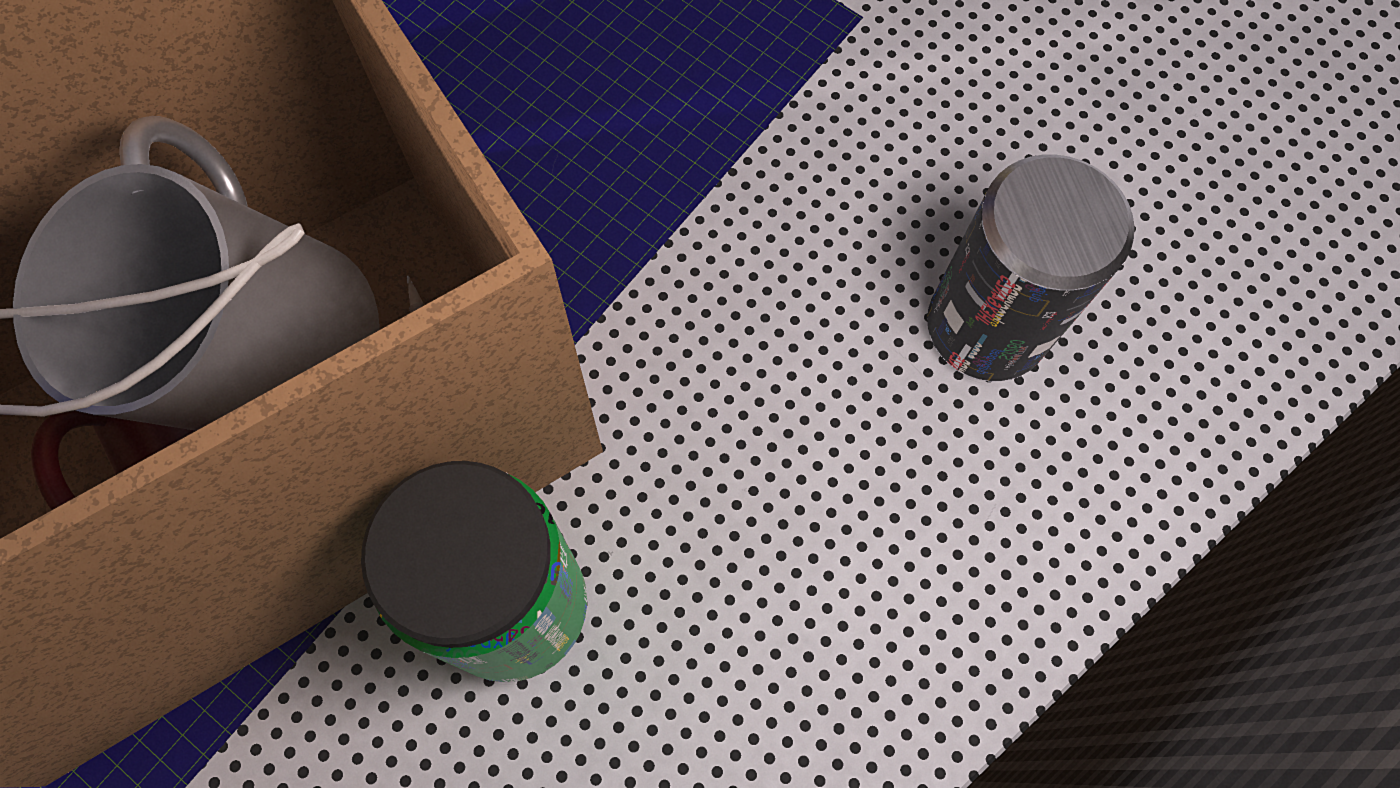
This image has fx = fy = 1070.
> Find the distance between the mug seen at column 167, row 246 and the camera. Roughly is fine.
approx. 440 mm
> Quick one: how much further out is pixel column 567, row 531 than the can seen at column 1029, row 265? Roughly is fine.
approx. 84 mm
> How far is the jar seen at column 474, row 571 from me, looking through this camera? Roughly is fine.
approx. 391 mm
> Tell me how far it is between the mug seen at column 167, row 246 and the jar seen at column 474, row 571. Roughly is fine.
approx. 191 mm
> What's the depth of pixel column 428, row 51 in this frame? Roughly is fine.
approx. 632 mm
> Ranking pixel column 188, row 673 and pixel column 496, row 369 by distance from the camera, which comes out farther?
pixel column 188, row 673
